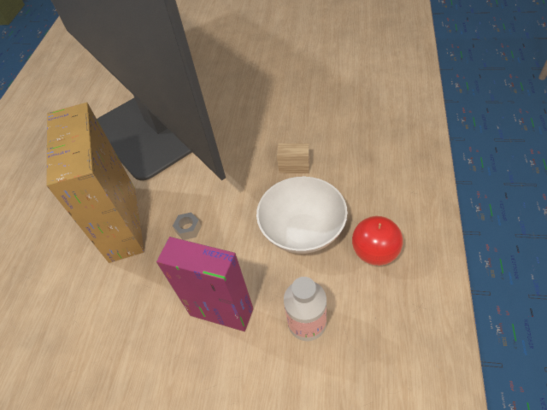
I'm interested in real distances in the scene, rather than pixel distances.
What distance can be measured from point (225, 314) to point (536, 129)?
1802 millimetres

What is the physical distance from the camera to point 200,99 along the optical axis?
557mm

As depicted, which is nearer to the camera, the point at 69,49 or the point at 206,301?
the point at 206,301

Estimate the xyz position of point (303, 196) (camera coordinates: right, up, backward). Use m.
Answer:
(0.051, 0.015, -0.755)

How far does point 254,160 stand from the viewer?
0.842m

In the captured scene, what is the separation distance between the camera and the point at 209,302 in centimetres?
59.3

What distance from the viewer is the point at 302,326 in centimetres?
58.9

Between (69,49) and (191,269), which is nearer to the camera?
(191,269)

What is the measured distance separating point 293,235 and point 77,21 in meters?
0.566

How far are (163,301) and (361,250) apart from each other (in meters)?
0.309

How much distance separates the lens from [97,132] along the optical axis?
0.666 m

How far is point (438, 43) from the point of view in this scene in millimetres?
2300

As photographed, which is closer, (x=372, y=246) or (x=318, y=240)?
(x=372, y=246)

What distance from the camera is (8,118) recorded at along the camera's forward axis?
98.3cm

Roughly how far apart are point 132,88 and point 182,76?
284 mm

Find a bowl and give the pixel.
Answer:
(302, 214)

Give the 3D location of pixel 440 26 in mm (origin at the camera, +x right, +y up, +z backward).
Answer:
(883, 941, -2379)

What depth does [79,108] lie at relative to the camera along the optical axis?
656 millimetres
